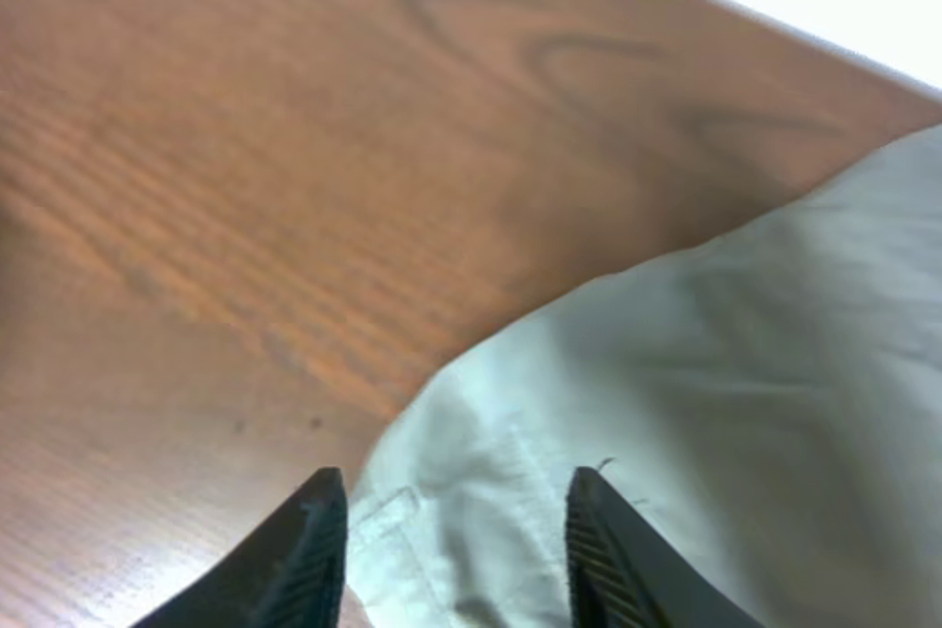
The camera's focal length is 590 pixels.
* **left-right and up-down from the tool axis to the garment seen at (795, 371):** 7.3 inches right, 3.9 inches down
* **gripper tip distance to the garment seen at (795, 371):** 11.7 inches
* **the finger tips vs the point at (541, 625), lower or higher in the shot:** higher
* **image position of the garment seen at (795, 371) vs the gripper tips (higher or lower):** higher
